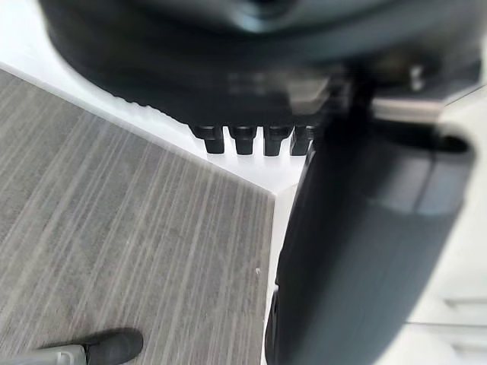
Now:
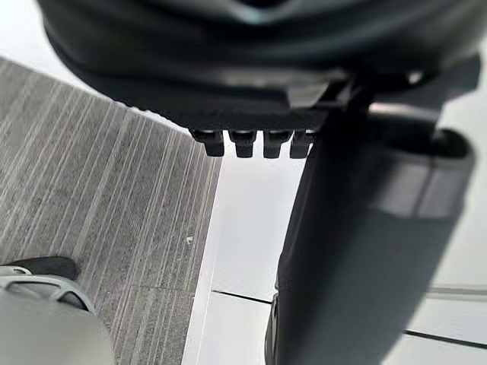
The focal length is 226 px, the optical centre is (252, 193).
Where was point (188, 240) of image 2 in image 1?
[257, 271]
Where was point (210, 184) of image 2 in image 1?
[268, 223]
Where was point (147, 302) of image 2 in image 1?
[232, 323]
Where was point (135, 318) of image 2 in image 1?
[225, 337]
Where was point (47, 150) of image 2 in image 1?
[163, 198]
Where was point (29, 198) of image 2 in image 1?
[152, 236]
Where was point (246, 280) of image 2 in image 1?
hidden
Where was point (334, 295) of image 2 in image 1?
on the gripper
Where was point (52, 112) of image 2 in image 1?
[164, 168]
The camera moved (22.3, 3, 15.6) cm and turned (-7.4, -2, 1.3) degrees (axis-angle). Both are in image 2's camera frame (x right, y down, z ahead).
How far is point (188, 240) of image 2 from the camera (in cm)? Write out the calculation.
In image 1: (257, 271)
Lens distortion: small
With the camera's turn undone = (257, 271) rotated by (7.4, 2, -1.3) degrees = (266, 239)
Shift in x = 266 - 188 = 78 px
Pixels from centre = 266 - 252 = 14 px
Depth = (focal length * move right - pixels from centre * move ahead) / shift = (226 * 22.3 - 14 * 15.6) / 78 = (5039.8 - 218.4) / 78 = 4821.4 / 78 = 61.8 cm
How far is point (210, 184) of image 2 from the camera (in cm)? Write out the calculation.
In image 1: (268, 223)
Lens distortion: small
With the camera's turn undone = (268, 223) rotated by (7.4, 2, -1.3) degrees = (276, 193)
Shift in x = 276 - 210 = 66 px
Pixels from centre = 276 - 252 = 24 px
Depth = (focal length * move right - pixels from centre * move ahead) / shift = (226 * 22.3 - 24 * 15.6) / 66 = (5039.8 - 374.4) / 66 = 4665.4 / 66 = 70.7 cm
